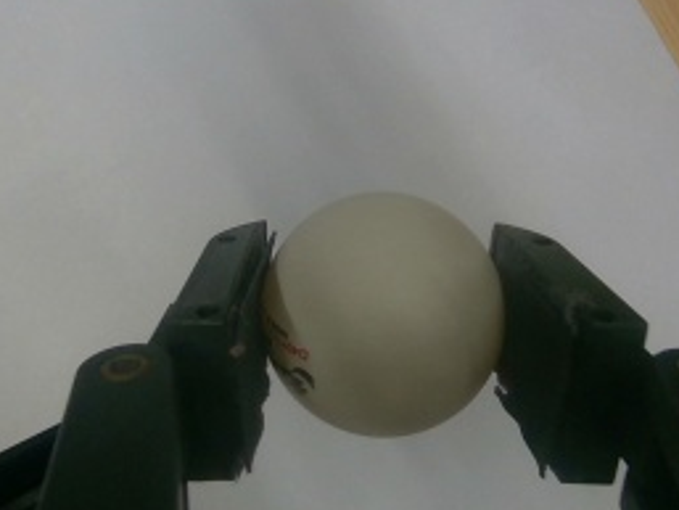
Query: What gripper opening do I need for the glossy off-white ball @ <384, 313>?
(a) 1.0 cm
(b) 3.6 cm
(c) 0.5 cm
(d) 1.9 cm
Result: (b) 3.6 cm
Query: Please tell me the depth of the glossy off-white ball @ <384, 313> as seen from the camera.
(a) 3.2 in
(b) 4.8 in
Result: (a) 3.2 in
